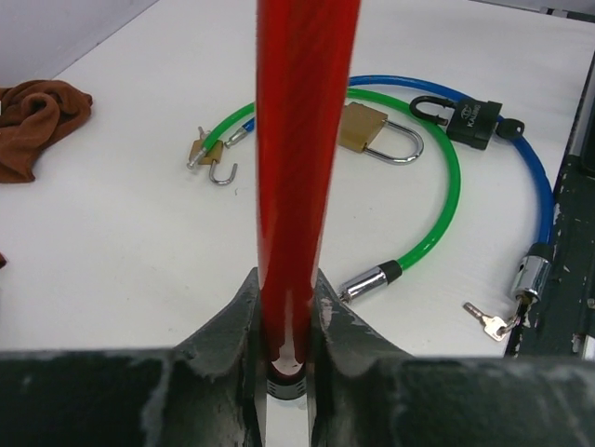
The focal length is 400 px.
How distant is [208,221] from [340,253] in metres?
0.148

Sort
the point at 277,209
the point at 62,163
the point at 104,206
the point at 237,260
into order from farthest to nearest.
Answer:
the point at 62,163
the point at 104,206
the point at 237,260
the point at 277,209

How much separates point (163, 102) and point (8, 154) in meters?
0.199

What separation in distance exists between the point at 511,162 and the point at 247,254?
31.2 cm

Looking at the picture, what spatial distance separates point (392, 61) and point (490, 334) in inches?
15.73

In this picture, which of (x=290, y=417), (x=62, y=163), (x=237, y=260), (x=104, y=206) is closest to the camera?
(x=290, y=417)

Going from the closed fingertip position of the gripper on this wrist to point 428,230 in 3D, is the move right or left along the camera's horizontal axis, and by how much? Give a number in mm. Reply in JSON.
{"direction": "right", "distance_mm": 137}

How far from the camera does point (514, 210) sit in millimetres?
417

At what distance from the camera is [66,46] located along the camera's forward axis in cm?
64.7

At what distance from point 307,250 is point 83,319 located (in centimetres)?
38.2

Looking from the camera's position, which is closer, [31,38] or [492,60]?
[492,60]

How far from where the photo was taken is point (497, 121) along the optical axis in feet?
1.568

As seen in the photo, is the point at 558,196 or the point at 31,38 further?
the point at 31,38

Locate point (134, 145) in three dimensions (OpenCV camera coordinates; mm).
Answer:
(-211, -100, 517)

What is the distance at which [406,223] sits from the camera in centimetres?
41.8

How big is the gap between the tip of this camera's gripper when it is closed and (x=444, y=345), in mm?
251

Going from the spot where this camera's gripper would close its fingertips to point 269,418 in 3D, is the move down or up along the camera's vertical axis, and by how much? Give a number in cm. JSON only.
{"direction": "down", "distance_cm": 13.8}

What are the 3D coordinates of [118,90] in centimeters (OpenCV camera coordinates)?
(-26.3, -19.5, 58.6)

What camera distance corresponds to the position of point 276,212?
0.220ft

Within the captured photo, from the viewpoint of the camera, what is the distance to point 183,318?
377 mm

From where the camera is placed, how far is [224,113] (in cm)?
53.9

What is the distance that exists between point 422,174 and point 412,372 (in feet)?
1.456

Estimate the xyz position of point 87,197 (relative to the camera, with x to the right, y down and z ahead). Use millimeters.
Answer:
(-248, -30, 470)

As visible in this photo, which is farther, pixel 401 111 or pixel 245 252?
pixel 401 111

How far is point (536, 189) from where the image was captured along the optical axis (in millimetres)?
430

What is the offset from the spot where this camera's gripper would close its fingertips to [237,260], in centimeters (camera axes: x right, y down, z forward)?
(-5.8, 1.8, 25.9)

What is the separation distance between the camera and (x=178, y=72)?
60.1 centimetres
